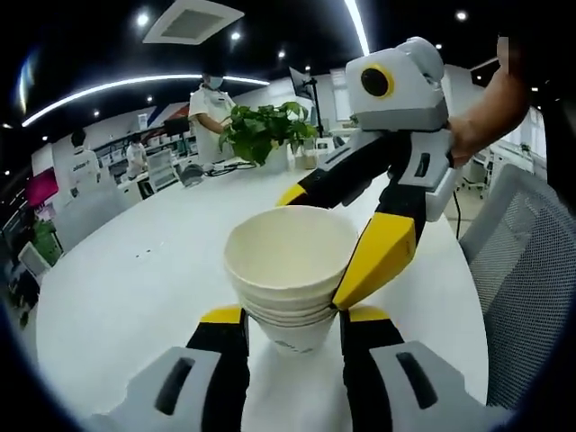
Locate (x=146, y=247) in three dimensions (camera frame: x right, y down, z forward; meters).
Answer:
(-0.357, 0.077, 0.358)

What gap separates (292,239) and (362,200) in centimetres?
35.7

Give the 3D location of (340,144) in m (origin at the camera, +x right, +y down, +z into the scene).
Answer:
(0.196, -0.291, 0.724)

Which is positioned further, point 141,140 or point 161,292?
point 141,140

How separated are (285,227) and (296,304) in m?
0.06

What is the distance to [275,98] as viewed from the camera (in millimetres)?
5252

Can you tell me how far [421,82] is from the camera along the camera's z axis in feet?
0.27

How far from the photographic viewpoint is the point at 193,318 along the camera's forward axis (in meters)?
0.19

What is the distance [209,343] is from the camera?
2.50 inches

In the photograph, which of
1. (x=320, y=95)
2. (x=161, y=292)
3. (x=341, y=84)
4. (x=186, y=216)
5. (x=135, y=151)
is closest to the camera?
(x=161, y=292)

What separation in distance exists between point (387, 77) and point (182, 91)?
20.700 ft

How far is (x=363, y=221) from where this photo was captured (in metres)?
0.35

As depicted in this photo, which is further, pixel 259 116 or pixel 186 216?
pixel 259 116

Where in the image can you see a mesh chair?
(532,261)

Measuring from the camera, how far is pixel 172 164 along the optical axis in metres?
2.46

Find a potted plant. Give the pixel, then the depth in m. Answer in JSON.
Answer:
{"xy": [261, 133], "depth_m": 0.625}

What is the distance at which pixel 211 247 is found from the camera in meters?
0.33

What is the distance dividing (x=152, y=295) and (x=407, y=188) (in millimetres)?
351

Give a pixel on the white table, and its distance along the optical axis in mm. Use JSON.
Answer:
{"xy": [136, 280], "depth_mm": 255}

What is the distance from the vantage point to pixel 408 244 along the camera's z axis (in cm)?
8.2
